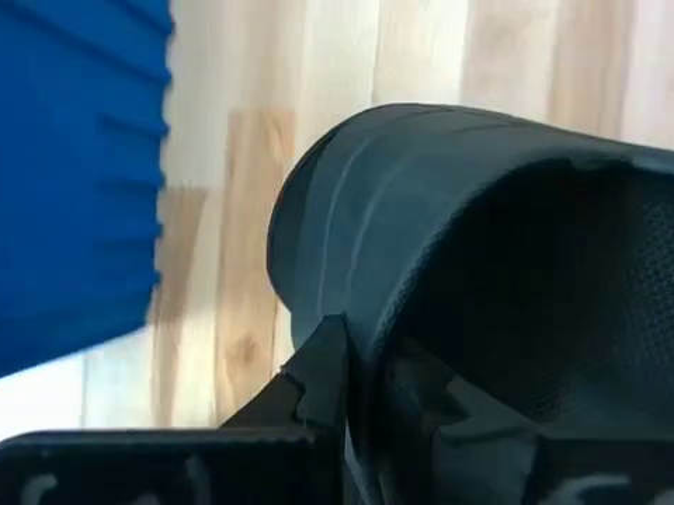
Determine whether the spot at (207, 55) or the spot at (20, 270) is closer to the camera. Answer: spot at (20, 270)
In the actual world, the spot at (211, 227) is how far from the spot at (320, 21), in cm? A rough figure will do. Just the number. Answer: 14
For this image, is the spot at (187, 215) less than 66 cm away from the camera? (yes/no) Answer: yes
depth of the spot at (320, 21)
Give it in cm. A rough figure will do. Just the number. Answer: 26
